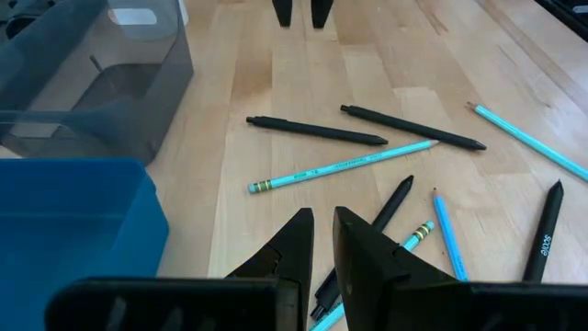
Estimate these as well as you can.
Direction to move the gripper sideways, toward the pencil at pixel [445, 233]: right.
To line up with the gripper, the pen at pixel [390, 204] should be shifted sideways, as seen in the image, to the left.
